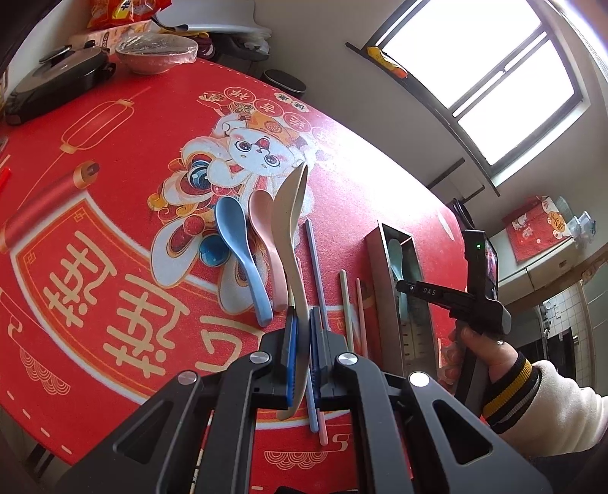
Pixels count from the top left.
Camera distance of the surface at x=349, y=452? Its depth is about 19.7 centimeters.
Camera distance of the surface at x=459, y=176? Its depth is about 132.8 centimeters.
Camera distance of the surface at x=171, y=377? Its depth is about 16.1 centimeters.
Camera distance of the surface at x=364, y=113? Its depth is about 114.2 centimeters.
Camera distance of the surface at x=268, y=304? Its depth is about 22.8 centimeters.
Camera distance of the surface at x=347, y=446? Its depth is about 20.1 centimeters.
